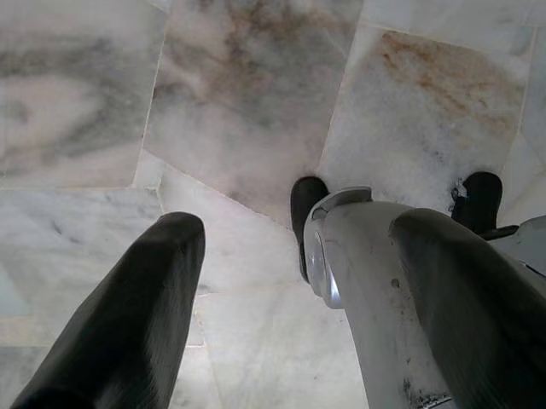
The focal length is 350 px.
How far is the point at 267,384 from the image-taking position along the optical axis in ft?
2.201

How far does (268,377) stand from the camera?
66.9 centimetres

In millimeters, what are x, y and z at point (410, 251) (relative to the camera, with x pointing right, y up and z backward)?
(36, -13, -93)

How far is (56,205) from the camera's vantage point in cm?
62.6

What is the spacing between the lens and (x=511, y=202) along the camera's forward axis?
0.606m

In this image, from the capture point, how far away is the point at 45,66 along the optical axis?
1.935 ft

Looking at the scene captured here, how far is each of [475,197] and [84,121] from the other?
0.686 m

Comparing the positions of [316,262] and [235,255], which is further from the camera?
[235,255]

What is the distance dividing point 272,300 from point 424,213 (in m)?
0.575

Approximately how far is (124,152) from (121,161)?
1.6cm

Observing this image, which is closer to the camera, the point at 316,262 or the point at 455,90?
the point at 316,262

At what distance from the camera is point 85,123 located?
602mm

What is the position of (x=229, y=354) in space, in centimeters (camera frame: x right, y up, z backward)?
(-9.0, -28.6, -66.4)

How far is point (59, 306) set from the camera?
656mm

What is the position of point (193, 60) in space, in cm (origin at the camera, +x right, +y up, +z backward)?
(-13.9, 24.0, -58.1)

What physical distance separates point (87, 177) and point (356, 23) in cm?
53.0

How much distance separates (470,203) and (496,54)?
0.251 m

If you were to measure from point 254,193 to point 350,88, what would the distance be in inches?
9.47

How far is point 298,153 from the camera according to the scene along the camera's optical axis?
0.600m

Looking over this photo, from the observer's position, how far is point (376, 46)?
577mm
